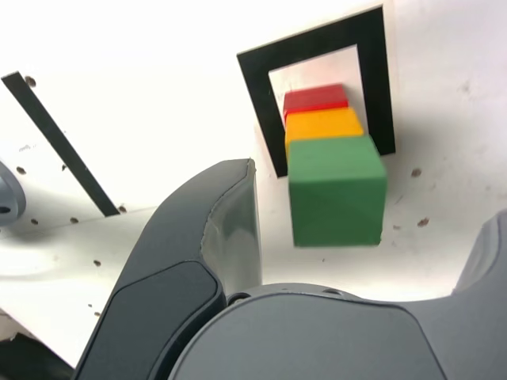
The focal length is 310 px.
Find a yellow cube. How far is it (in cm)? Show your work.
Pixel: (335, 122)
Endpoints: (285, 137), (356, 115)
Size in the image = √((356 - 285)² + (137 - 115)²) = 74 px
Actual size ≈ 4.4 cm
Depth = focal length · actual size / size in the image = 310 · 4.4 / 74 = 18.4 cm
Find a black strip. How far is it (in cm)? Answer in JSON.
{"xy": [24, 94], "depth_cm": 25.3}
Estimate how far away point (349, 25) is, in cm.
19.7
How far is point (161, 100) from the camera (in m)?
0.242
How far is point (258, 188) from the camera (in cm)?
27.8
